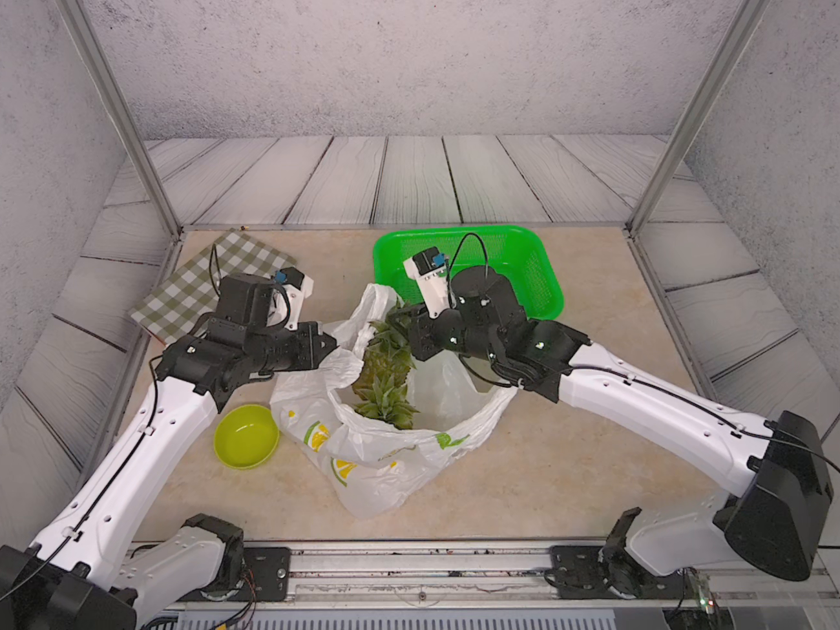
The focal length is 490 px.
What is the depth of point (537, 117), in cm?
104.9
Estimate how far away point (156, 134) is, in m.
1.070
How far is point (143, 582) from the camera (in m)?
0.488
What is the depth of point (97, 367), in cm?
93.6
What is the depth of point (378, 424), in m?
0.679
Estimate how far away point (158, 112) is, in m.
1.028
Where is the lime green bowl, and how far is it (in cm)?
(247, 437), 86.3 cm
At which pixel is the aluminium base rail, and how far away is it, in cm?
(579, 571), 74.4 cm
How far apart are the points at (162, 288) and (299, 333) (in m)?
0.574
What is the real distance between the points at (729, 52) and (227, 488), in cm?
120.1
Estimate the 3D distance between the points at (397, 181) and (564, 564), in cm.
81.7
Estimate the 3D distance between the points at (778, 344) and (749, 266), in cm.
14.6
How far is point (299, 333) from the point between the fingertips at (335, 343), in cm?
10.3
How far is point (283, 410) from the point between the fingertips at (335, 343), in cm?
15.2
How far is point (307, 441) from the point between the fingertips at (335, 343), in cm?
15.7
